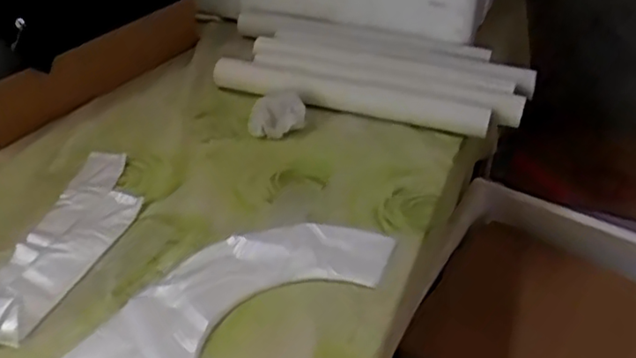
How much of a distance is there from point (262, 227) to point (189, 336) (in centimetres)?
14.6

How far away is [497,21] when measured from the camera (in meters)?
1.108

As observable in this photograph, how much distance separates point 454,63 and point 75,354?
0.540 metres

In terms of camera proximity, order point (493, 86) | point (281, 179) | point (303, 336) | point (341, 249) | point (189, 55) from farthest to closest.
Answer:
point (189, 55) → point (493, 86) → point (281, 179) → point (341, 249) → point (303, 336)

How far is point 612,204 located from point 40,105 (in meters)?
0.947

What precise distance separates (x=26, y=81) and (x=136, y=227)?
0.235 meters

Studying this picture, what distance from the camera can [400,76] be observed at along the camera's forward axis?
781 millimetres

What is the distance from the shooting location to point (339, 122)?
77.0cm

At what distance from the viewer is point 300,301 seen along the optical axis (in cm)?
54.3

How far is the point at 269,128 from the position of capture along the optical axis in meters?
0.738

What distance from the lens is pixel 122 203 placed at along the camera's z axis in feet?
2.078

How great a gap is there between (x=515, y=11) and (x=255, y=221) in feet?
2.142

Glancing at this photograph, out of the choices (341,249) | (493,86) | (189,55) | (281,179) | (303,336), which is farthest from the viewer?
(189,55)

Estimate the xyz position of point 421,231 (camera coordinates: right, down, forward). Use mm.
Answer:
(100, 51, 614)

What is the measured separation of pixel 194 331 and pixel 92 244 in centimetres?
15.2

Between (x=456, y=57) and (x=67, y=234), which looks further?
(x=456, y=57)

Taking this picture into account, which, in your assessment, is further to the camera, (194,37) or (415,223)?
(194,37)

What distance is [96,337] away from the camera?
49.6 centimetres

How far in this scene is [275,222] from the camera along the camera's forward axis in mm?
623

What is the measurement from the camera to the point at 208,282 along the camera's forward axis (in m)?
0.555

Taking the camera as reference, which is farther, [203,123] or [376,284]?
[203,123]

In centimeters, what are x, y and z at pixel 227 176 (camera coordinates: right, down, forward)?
(-9.8, -0.2, 68.5)

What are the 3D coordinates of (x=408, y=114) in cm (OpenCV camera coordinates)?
(11.0, -7.9, 77.6)
